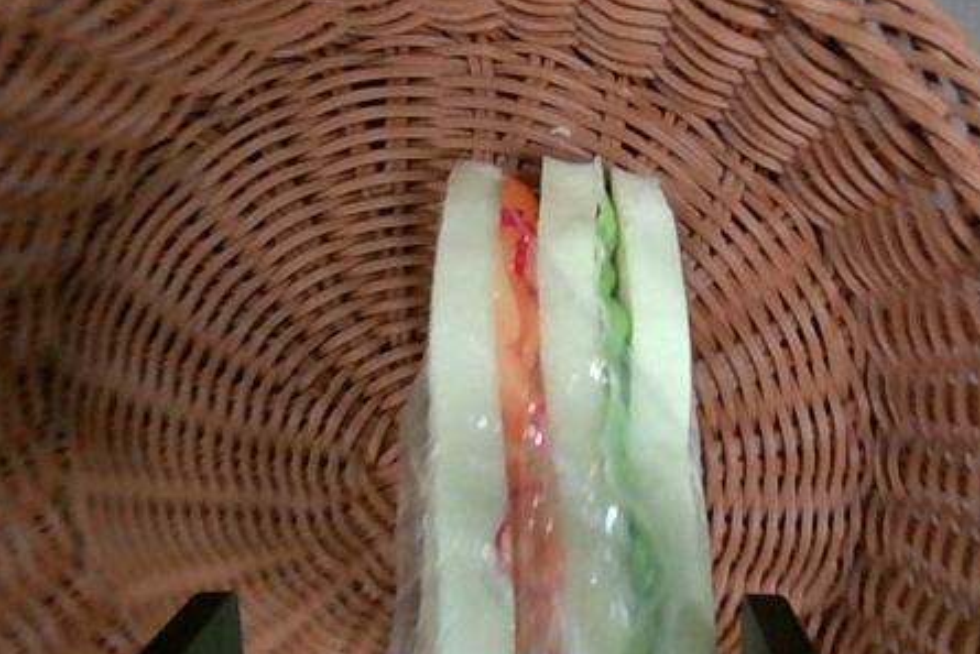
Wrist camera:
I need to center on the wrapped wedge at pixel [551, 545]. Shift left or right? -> Right
